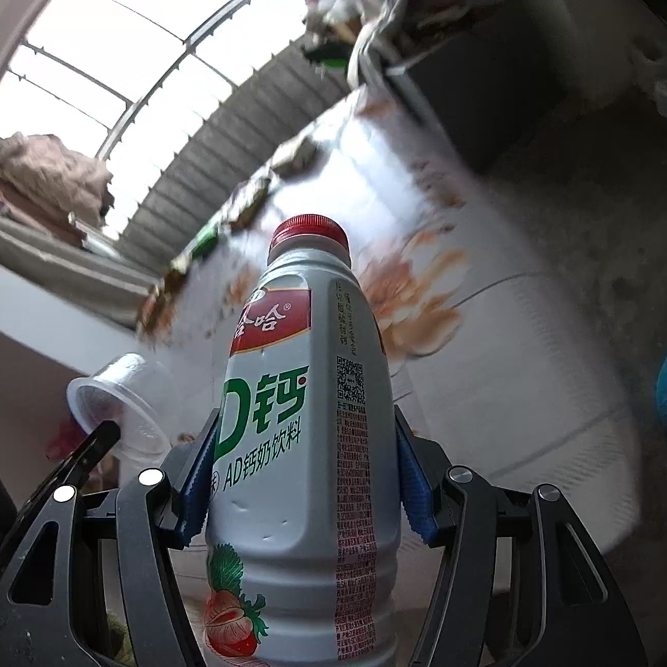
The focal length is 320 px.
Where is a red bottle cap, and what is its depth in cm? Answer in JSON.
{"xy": [307, 223], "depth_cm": 14.7}
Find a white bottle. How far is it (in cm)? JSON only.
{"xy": [304, 508], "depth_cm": 6.9}
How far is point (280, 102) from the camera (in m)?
1.570
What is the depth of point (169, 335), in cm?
49.2
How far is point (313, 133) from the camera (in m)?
0.441
